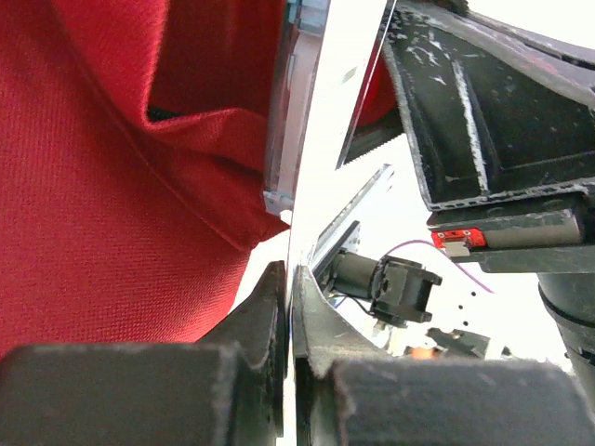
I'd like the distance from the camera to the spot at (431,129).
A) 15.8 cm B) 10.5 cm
A
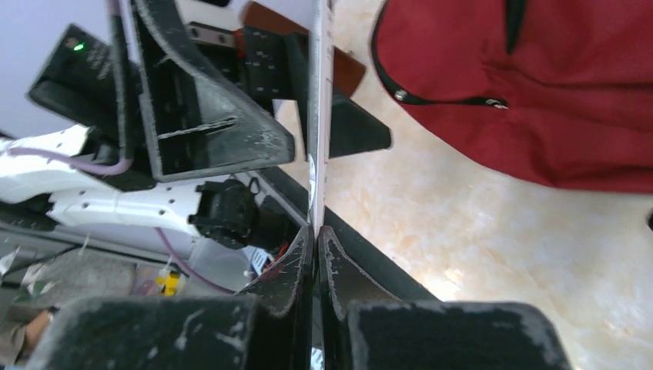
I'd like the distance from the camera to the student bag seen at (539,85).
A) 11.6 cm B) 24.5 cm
B
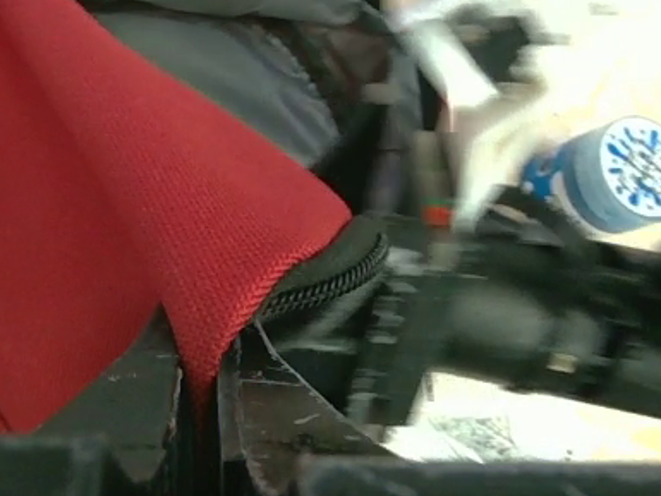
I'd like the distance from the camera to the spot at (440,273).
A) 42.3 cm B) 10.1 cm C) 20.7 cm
C
